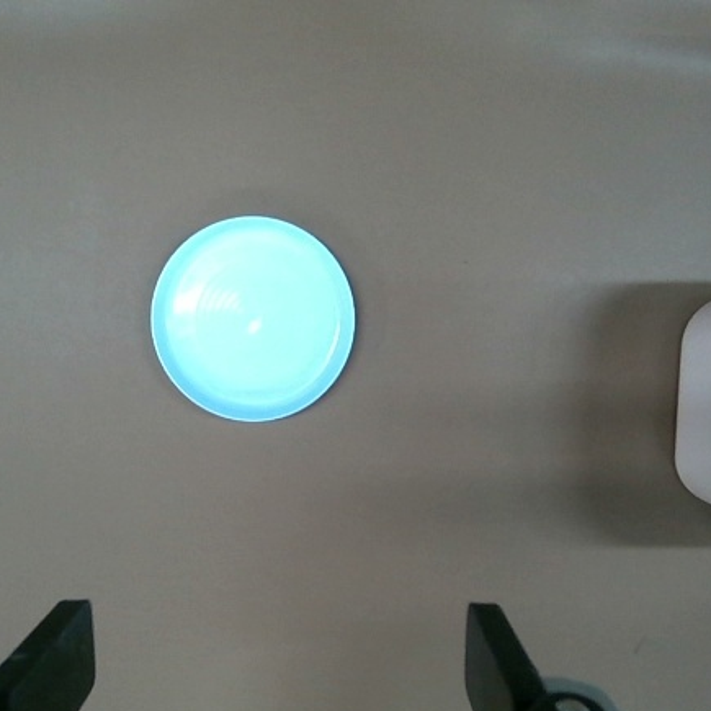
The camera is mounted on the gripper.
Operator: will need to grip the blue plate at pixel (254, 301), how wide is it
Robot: 18.4 cm
